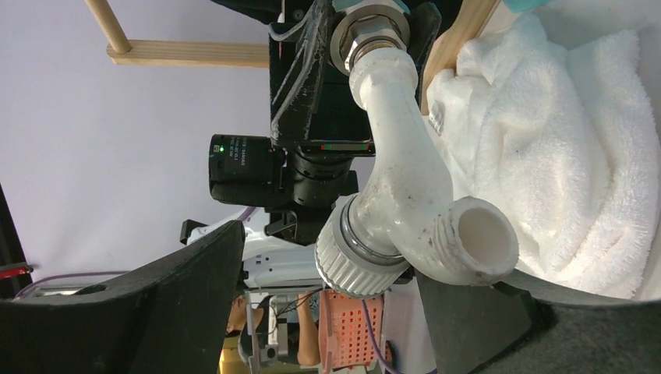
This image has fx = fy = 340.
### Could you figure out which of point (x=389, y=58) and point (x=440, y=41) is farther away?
point (x=440, y=41)

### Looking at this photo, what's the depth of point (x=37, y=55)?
about 681 millimetres

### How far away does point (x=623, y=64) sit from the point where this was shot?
about 241 millimetres

